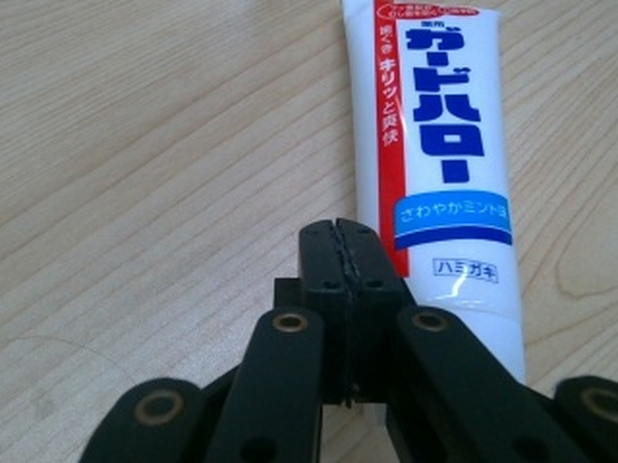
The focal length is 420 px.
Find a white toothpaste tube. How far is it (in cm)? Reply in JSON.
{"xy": [423, 62], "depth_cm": 13.4}
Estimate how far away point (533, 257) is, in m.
0.14
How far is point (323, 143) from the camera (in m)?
0.15
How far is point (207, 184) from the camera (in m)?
0.14
